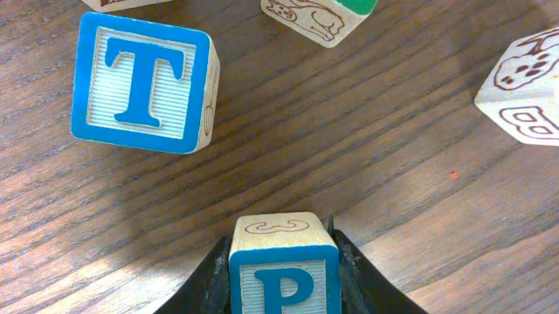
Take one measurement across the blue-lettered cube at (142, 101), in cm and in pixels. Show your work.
Real size ≈ 2.9 cm
Edge pixels: (136, 147), (153, 24)
Size in pixels = √((153 - 136)² + (147 - 24)²) = 124 px
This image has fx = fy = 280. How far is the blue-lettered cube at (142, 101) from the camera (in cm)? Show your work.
Depth = focal length · real size / size in pixels = 280 · 2.9 / 124 = 6.5 cm
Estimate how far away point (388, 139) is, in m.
0.107
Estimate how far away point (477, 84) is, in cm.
10.9
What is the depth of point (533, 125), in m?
0.097
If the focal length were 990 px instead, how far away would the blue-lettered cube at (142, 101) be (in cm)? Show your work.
Depth = focal length · real size / size in pixels = 990 · 2.9 / 124 = 23.2 cm
